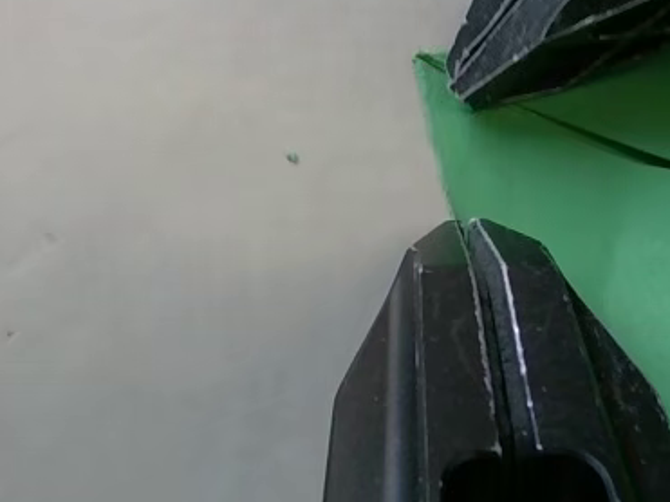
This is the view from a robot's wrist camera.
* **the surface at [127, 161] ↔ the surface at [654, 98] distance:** 0.084m
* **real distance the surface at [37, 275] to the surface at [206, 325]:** 0.025m
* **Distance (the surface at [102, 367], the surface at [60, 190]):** 0.028m
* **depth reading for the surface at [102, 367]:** 0.097m
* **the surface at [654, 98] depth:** 0.110m
